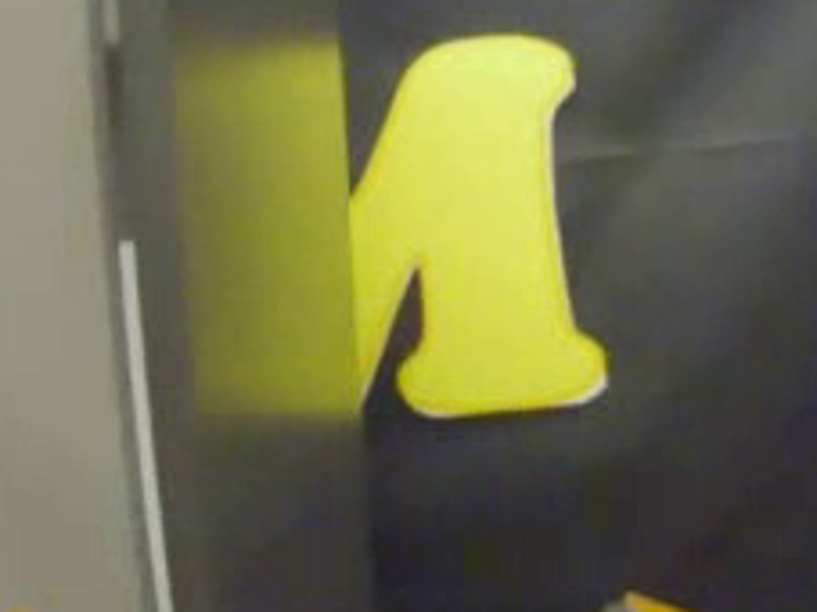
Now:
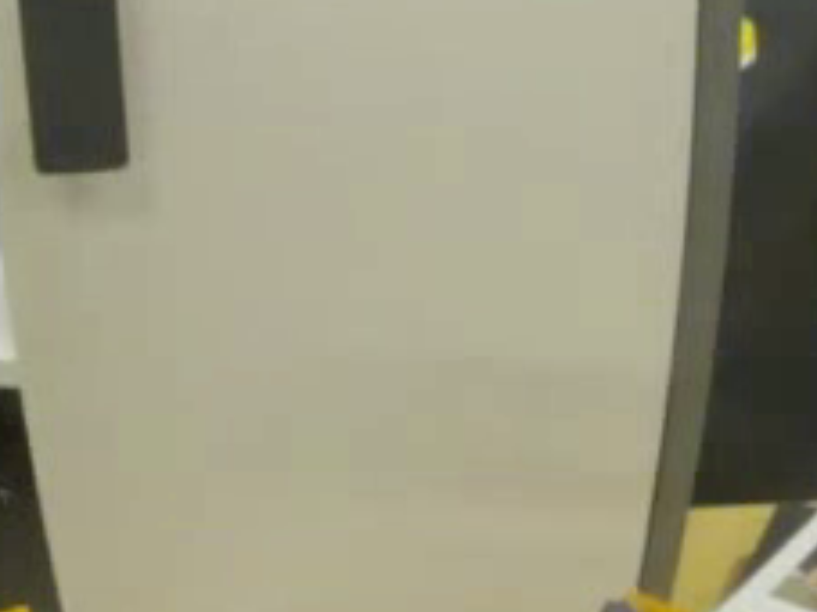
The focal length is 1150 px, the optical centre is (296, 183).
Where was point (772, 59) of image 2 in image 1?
[625, 389]
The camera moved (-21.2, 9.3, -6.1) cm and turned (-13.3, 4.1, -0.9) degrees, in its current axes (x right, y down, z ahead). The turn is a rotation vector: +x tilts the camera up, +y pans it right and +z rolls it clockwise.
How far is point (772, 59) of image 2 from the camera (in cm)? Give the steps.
Match in image 1: (625, 389)
Lens distortion: too large to triangulate
Depth ~ 91.2 cm
